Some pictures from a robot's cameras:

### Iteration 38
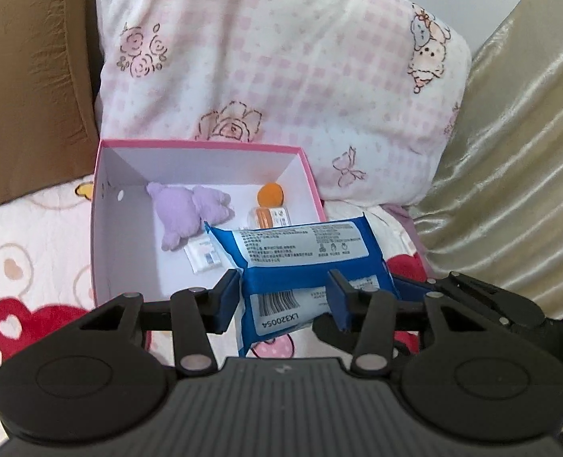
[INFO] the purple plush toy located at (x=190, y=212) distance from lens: 39.7 cm
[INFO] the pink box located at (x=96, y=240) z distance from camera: 28.6 cm

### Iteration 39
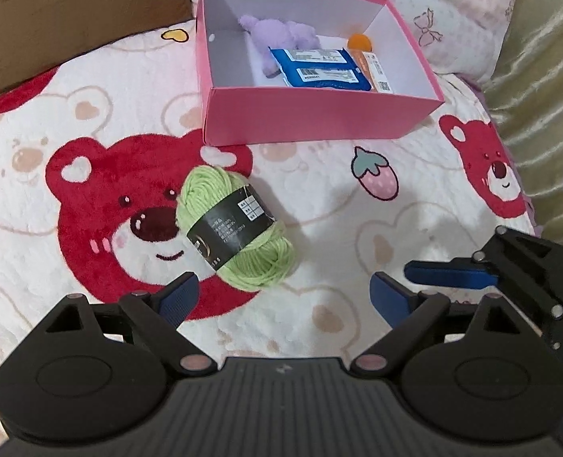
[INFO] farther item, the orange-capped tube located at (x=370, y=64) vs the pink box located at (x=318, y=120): the orange-capped tube
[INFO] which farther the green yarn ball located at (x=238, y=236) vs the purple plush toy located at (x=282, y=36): the purple plush toy
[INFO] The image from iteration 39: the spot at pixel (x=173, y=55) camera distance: 33.7 cm
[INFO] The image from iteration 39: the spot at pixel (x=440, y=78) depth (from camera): 48.0 cm
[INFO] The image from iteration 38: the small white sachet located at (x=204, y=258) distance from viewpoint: 39.5 cm
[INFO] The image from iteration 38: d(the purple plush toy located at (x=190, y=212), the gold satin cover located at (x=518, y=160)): 82.6 cm
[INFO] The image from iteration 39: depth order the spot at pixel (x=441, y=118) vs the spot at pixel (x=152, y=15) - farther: the spot at pixel (x=441, y=118)
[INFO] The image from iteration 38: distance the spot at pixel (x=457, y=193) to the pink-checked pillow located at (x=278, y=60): 74.0 cm
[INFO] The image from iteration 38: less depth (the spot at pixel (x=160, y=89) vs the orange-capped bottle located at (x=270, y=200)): the spot at pixel (x=160, y=89)
